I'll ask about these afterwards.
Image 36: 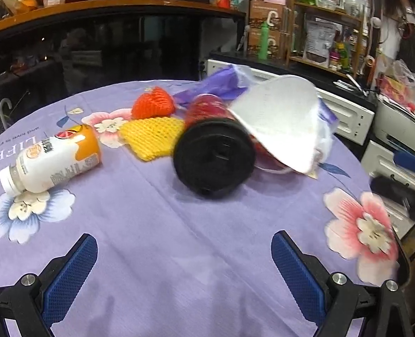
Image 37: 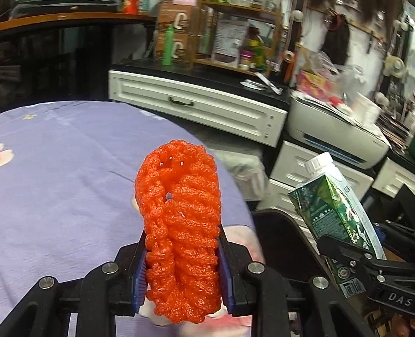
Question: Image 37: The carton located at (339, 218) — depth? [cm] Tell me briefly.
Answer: Looks like 15.1 centimeters.

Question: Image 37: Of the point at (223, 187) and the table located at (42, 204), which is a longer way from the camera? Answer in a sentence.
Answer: The point at (223, 187) is further.

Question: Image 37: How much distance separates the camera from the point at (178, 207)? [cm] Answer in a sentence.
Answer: It's about 9.2 centimeters away.

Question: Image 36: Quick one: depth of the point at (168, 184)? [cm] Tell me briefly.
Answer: 25.6 centimeters or so.

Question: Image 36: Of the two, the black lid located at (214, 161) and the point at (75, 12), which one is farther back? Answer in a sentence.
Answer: The point at (75, 12) is deeper.

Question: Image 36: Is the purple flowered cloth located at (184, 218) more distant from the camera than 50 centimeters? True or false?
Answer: False.

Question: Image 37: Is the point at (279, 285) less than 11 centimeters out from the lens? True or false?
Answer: True.

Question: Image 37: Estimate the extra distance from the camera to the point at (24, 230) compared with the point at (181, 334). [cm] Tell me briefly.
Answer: Just about 3.5 centimeters.

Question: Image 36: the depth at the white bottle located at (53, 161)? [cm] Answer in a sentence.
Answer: It's about 20.4 centimeters away.

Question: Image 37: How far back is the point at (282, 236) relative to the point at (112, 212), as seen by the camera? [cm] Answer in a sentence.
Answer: Depth difference is 30.6 centimeters.

